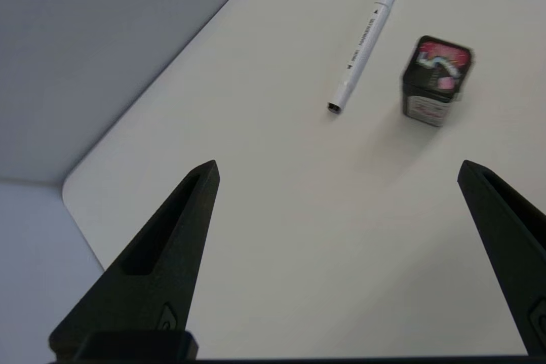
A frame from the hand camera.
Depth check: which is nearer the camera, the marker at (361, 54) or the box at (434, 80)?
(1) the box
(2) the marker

1

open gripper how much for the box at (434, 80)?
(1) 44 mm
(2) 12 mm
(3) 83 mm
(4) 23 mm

1

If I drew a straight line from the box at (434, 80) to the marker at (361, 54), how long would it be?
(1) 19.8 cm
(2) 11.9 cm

2

